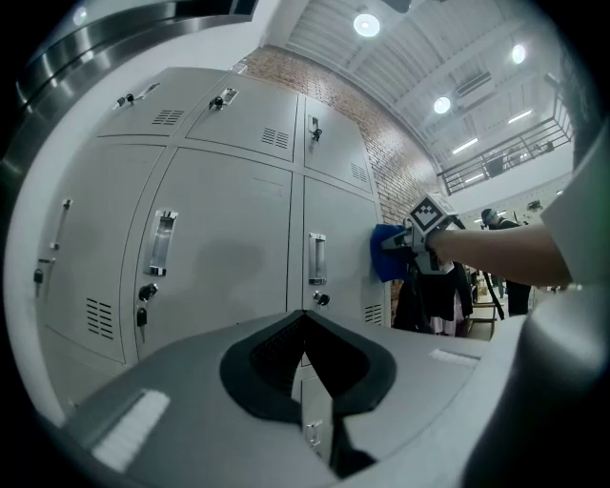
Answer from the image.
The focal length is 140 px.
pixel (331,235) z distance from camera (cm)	33
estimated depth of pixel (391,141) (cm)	222
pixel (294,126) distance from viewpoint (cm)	37
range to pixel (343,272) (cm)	32
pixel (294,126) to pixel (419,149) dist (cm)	524
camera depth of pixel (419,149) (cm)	327
